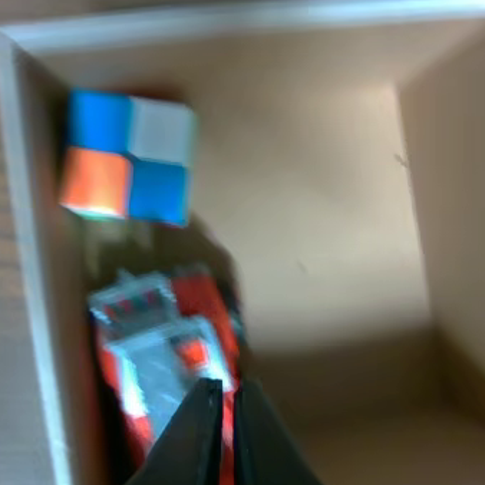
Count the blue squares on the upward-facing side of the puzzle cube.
There are two blue squares.
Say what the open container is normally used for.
A box like this is normally used for holding or storing things.
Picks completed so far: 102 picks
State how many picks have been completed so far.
102 picks have been completed so far.
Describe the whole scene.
An open, light brown box is seen from above, with a small multicoloured puzzle cube in one corner and what looks like a red and grey toy car beside it. The rest of the box looks empty, and dark gripper fingers reach in from the bottom edge of the photo.
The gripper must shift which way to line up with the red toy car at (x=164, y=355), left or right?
Left, I think.
